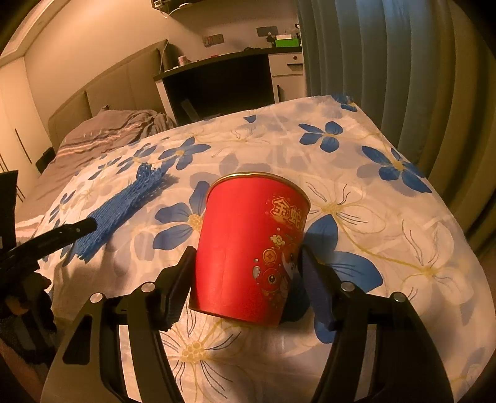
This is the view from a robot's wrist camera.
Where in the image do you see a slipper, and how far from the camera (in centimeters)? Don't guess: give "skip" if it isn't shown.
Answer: skip
